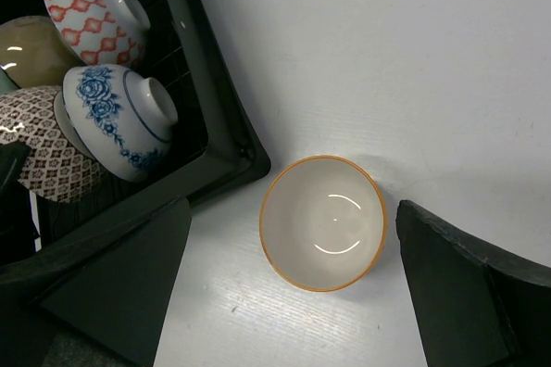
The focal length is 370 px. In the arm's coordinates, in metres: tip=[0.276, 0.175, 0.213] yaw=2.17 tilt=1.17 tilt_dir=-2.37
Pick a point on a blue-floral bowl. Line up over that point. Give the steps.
Blue-floral bowl: pixel (120, 118)
Spot straight below the gripper: (385, 237)
Error right in the picture: about -0.186 m
Error up in the picture: about 0.093 m
Picture right, in the arm's axes = (cos(yaw), sin(yaw)) = (cos(2.17), sin(2.17)) = (-0.564, 0.826)
Picture up, in the arm's axes = (-sin(yaw), cos(yaw)) = (-0.826, -0.564)
Move = error right * picture right + error up * picture up = -0.186 * (-0.564, 0.826) + 0.093 * (-0.826, -0.564) = (0.028, -0.206) m
New position = tip + move = (0.276, 0.175) + (0.028, -0.206) = (0.304, -0.031) m
Length of the move = sqrt(0.028^2 + (-0.206)^2) = 0.208 m
Lined up already (within 0.02 m)? 0.208 >= 0.02, so no
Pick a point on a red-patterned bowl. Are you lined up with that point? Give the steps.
Red-patterned bowl: pixel (93, 16)
Spot straight below the gripper: (385, 237)
Error right in the picture: about -0.240 m
Error up in the picture: about 0.206 m
Picture right, in the arm's axes = (cos(yaw), sin(yaw)) = (cos(2.17), sin(2.17)) = (-0.564, 0.826)
Picture up, in the arm's axes = (-sin(yaw), cos(yaw)) = (-0.826, -0.564)
Move = error right * picture right + error up * picture up = -0.240 * (-0.564, 0.826) + 0.206 * (-0.826, -0.564) = (-0.035, -0.314) m
New position = tip + move = (0.276, 0.175) + (-0.035, -0.314) = (0.241, -0.139) m
Length of the move = sqrt((-0.035)^2 + (-0.314)^2) = 0.316 m
Lined up (within 0.02 m)? 0.316 >= 0.02, so no
